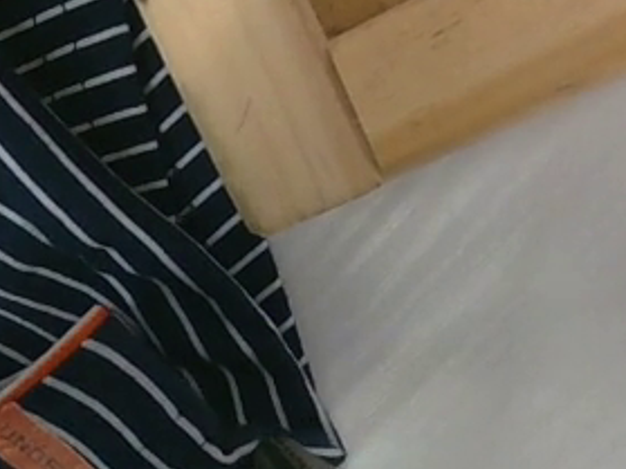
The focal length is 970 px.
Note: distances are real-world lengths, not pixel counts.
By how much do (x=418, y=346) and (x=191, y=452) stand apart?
48 millimetres

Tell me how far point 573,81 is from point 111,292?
7.2cm

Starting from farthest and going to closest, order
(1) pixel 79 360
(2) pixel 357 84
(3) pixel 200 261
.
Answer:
(3) pixel 200 261 → (1) pixel 79 360 → (2) pixel 357 84

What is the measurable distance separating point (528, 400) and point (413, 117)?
77 millimetres

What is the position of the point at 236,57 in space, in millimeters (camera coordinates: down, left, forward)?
(-19, 9, 111)

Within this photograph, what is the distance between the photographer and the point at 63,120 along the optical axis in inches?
6.38

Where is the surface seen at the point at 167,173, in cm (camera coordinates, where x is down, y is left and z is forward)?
(-1.0, 2.4, 16.3)

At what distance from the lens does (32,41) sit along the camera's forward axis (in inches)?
6.25

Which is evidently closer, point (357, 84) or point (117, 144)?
point (357, 84)

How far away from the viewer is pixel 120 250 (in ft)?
0.49

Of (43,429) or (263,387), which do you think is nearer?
(43,429)

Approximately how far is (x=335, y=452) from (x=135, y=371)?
0.05m

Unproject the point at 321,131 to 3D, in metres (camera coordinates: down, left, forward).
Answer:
(-0.011, 0.000, 0.112)

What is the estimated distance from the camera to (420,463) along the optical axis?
17.6cm

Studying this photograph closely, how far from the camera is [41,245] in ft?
0.49

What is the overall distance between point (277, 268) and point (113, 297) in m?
0.03

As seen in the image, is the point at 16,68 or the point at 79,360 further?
the point at 16,68

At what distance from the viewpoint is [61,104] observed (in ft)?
0.53

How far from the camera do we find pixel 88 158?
0.15 m

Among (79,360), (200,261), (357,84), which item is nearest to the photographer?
(357,84)

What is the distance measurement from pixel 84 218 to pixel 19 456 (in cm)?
3.8

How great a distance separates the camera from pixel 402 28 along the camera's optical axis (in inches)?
4.36

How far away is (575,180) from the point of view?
0.546 feet
